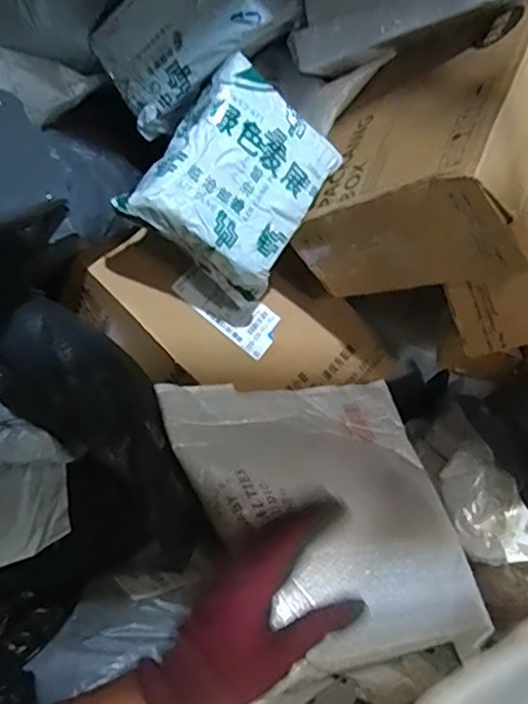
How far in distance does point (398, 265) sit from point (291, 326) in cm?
16.7

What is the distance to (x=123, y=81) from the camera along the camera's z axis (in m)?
0.614

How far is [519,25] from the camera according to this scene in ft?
1.834

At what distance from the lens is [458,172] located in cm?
50.0

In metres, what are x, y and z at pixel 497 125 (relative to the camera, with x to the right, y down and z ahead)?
(0.189, -0.184, 0.504)

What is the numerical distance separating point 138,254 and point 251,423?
22.7 cm

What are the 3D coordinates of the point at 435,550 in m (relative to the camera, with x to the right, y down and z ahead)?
(0.155, 0.180, 0.553)

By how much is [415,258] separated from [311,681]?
386 mm

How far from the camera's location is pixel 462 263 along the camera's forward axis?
0.572 meters

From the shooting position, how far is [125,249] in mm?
676

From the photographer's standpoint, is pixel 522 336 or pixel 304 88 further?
pixel 304 88

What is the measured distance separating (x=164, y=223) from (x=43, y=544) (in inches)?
12.16

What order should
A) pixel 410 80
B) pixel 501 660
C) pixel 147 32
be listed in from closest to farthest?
1. pixel 501 660
2. pixel 147 32
3. pixel 410 80

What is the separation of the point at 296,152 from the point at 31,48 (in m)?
0.270

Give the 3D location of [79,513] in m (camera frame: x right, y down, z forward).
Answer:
(-0.169, 0.147, 0.551)

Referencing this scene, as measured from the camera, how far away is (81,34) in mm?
608

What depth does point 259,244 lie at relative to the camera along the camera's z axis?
1.981 ft

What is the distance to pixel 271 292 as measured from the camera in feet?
2.455

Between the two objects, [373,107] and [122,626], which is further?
[373,107]

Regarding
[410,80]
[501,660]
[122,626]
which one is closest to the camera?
[501,660]

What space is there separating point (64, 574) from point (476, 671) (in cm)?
32.9

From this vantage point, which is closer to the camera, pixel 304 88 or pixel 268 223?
pixel 268 223

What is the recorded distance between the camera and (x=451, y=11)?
578mm
